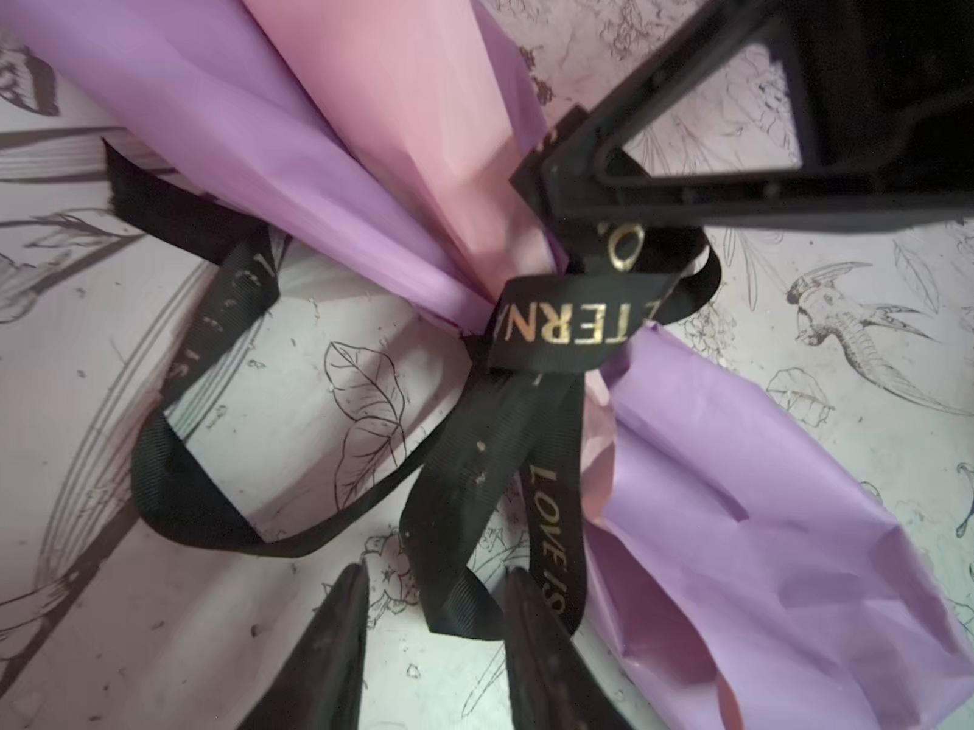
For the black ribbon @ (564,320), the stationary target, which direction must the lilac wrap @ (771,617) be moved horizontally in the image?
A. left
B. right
A. left
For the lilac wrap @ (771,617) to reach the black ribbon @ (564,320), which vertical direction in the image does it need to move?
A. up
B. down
A. up
